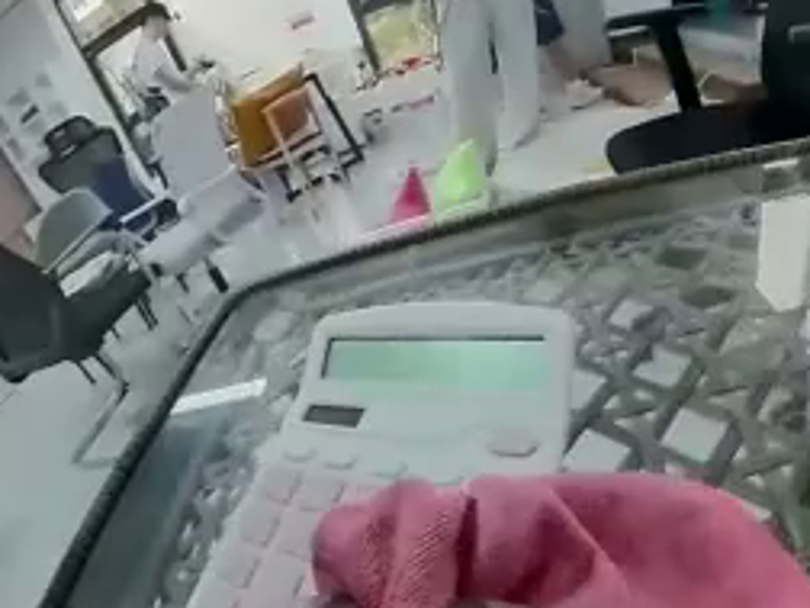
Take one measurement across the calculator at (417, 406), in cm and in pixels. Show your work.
Actual span ≈ 15.2 cm
Edges: (232, 509), (570, 323)
Span in the image = sqrt((570 - 232)^2 + (509 - 323)^2) = 386 px
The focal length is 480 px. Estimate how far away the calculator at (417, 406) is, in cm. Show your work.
Depth = focal length * actual span / span in the image = 480 * 15.2 / 386 = 18.9 cm
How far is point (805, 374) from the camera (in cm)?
17.5
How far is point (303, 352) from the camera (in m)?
0.32
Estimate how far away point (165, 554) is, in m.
0.22
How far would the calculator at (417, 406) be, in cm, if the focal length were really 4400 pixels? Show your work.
Depth = focal length * actual span / span in the image = 4400 * 15.2 / 386 = 173.3 cm
